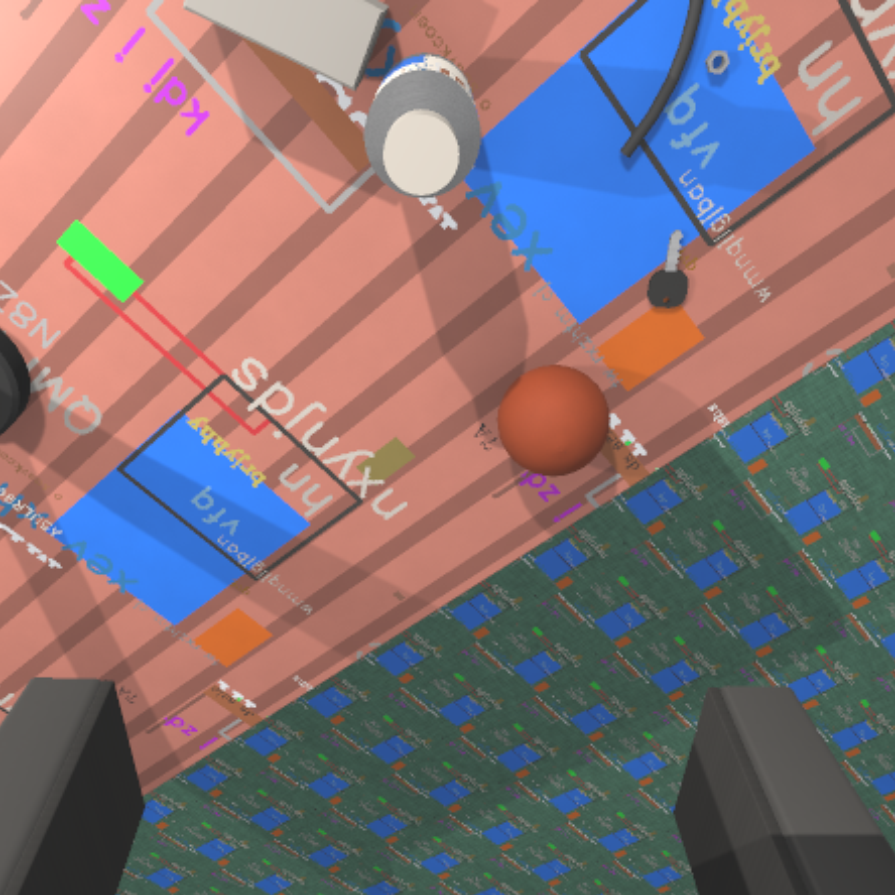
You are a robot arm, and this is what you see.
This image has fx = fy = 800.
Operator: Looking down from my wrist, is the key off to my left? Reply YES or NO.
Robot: NO
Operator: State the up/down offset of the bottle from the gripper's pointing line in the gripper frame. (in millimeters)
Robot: up: 39 mm
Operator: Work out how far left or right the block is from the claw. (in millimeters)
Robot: left: 50 mm
